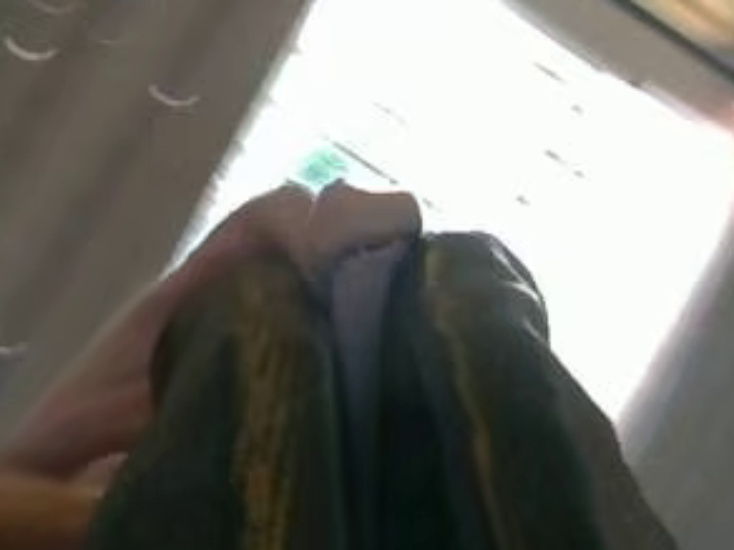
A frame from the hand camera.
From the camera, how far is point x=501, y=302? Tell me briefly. Maybe 8.0 cm.
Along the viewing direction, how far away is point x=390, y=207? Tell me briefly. About 9.6 cm from the camera.
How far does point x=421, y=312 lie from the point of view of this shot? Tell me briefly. 7.9 cm or so.
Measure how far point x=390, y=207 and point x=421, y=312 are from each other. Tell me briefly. ~2.0 cm
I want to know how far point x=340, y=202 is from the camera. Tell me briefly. Maybe 9.6 cm.
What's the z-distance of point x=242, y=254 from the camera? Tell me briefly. Looks like 8.8 cm.
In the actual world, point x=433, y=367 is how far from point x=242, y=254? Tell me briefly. Approximately 2.4 cm.
